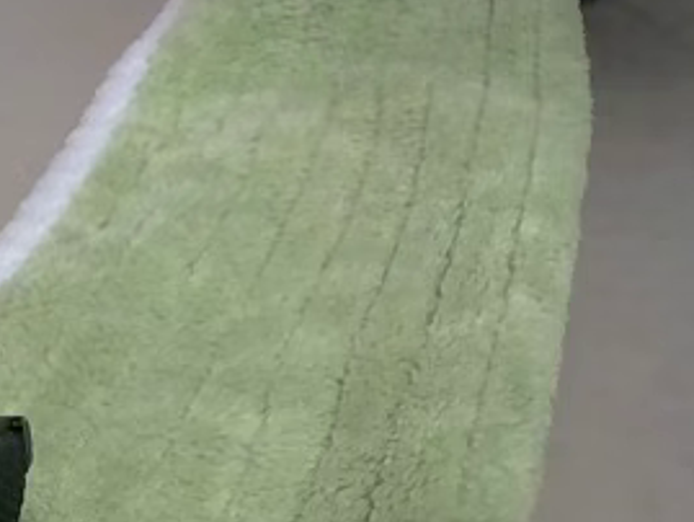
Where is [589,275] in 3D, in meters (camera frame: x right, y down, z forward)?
(0.047, 0.003, 0.207)

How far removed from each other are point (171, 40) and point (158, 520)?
152mm

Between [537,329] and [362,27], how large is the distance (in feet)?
0.372

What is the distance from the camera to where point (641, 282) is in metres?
0.207

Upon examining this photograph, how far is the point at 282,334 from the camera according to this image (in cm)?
17.3

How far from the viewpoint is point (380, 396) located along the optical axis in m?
0.160

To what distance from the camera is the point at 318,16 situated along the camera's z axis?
265 mm

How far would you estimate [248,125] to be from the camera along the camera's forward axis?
231 mm

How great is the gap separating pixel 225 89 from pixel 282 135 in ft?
0.077

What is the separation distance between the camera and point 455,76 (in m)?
0.247

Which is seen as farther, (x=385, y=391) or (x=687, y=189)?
(x=687, y=189)

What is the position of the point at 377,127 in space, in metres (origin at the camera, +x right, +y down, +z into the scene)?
(0.006, -0.029, 0.231)

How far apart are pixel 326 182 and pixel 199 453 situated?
0.083m

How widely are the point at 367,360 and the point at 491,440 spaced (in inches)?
0.99

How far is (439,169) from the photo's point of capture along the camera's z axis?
0.717ft

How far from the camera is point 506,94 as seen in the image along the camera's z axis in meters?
0.242

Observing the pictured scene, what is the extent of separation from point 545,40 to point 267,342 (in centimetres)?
12.9

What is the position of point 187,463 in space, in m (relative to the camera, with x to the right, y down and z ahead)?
(-0.023, 0.029, 0.144)

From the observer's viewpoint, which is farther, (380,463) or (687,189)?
(687,189)

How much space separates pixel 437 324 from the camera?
177 millimetres
